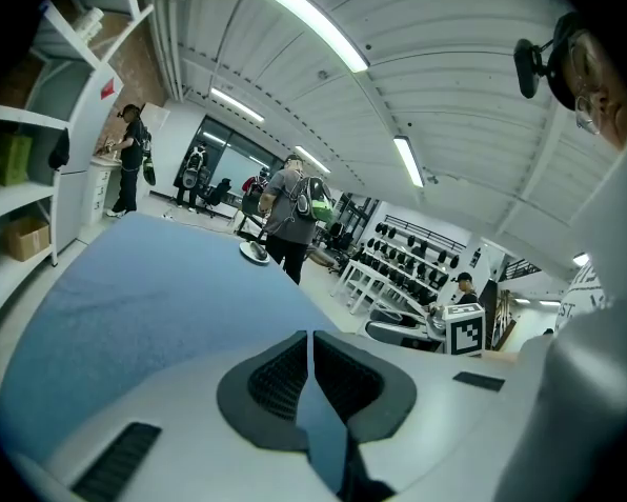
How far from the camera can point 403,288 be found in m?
3.116

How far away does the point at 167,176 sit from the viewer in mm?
2977

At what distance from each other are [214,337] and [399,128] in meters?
2.924

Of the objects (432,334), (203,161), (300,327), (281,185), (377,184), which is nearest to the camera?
(432,334)

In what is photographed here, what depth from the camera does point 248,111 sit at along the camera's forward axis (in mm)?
2365

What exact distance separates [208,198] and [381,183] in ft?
15.090

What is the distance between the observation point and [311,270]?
12.052ft

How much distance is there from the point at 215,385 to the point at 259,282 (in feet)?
1.071

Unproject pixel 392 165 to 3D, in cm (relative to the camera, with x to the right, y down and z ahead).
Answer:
(166.3, -177.9, 290.9)

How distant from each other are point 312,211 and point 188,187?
3.631 meters

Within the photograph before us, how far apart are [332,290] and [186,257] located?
268.0cm

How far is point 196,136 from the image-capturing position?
3072mm

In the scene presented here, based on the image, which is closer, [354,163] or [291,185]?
[291,185]

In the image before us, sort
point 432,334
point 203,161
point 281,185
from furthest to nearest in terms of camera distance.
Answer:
point 203,161 → point 281,185 → point 432,334

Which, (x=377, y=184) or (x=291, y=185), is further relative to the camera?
(x=377, y=184)

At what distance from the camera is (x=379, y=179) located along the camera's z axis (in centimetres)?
379.2

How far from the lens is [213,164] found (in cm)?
368.5

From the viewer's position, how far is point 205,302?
0.877 feet

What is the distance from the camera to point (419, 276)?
2950 millimetres

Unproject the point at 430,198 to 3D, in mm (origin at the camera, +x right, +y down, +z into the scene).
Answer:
(2745, -1235, 3160)

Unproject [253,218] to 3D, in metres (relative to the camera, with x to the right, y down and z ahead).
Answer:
(-0.839, -0.458, 2.094)

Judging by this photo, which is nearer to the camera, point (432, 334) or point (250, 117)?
point (432, 334)

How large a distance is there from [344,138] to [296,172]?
2296 millimetres
